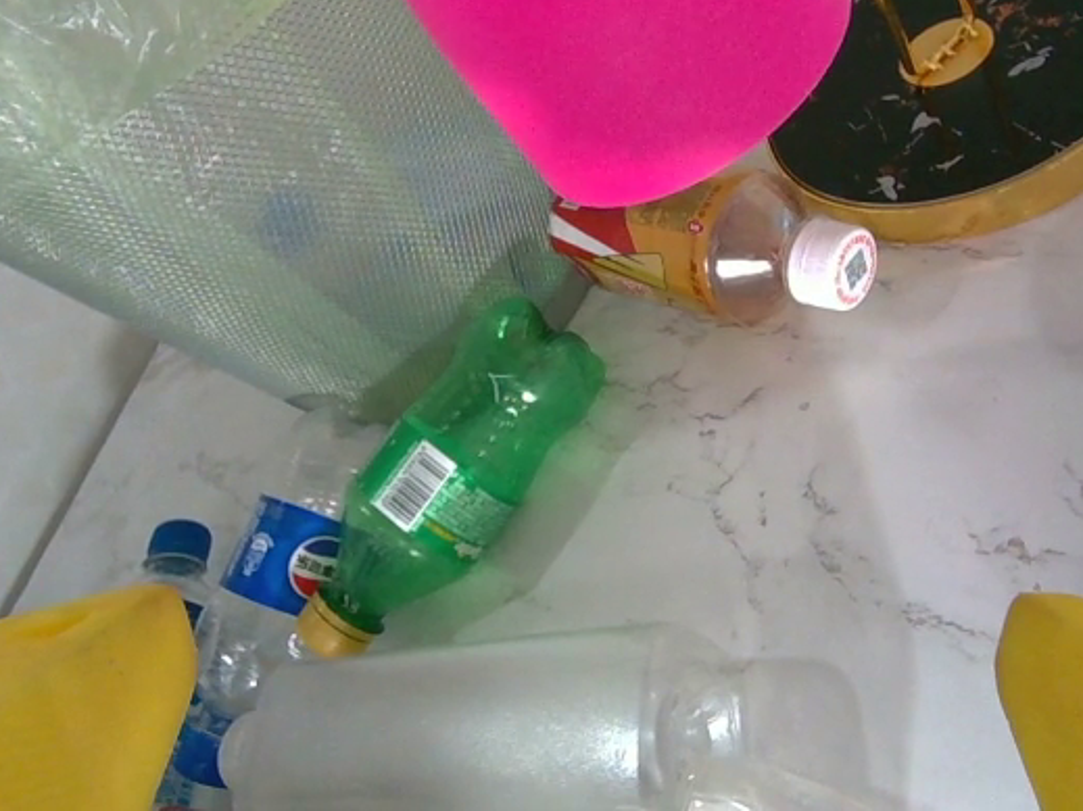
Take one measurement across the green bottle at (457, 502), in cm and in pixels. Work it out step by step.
Physical span ~ 5.7 cm
Edge pixels: (383, 446), (498, 533)
Span in pixels = sqrt((498 - 383)**2 + (533 - 446)**2) = 144 px
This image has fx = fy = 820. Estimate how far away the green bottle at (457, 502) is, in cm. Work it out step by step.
Distance from the camera = focal length * physical span / span in pixels = 820 * 5.7 / 144 = 32.5 cm
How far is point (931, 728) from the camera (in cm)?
21.9
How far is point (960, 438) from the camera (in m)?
0.256
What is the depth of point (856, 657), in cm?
24.0
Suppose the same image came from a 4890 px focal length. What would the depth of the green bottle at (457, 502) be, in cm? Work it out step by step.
Distance from the camera = focal length * physical span / span in pixels = 4890 * 5.7 / 144 = 193.6 cm
